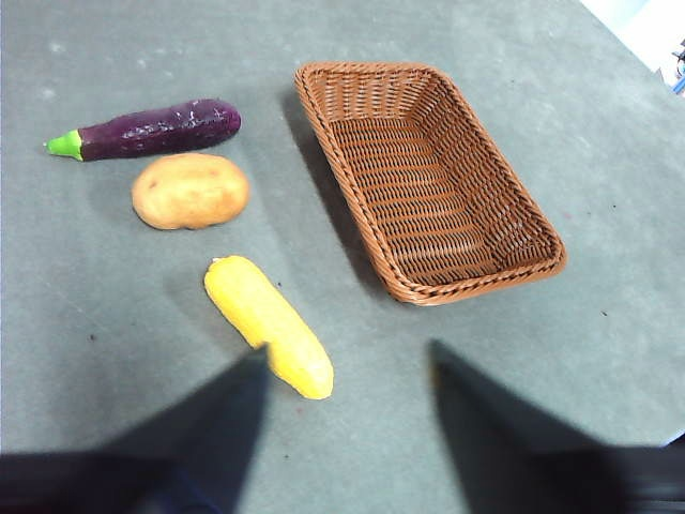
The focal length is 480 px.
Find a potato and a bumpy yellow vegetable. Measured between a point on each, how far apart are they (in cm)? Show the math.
Potato: pixel (184, 190), depth ≈ 38.7 cm
Bumpy yellow vegetable: pixel (237, 284), depth ≈ 36.4 cm
Gap across the image ≈ 8.7 cm
Depth gap = 38.7 − 36.4 = 2.3 cm
Total distance = √(gap across the image² + depth gap²) = √(8.7² + 2.3²) = 9.0 cm
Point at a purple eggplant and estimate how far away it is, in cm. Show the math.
Location: (196, 123)
Opposite edges: (139, 113), (148, 155)
Apparent size = √((148 − 139)² + (155 − 113)²) = 43 px
Real size ≈ 3.7 cm
Depth = focal length × real size / apparent size = 480 × 3.7 / 43 = 41.3 cm
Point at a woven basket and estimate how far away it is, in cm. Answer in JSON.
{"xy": [453, 229], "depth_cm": 51.0}
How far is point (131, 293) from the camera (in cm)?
37.8
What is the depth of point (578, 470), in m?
0.063
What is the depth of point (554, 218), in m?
0.584
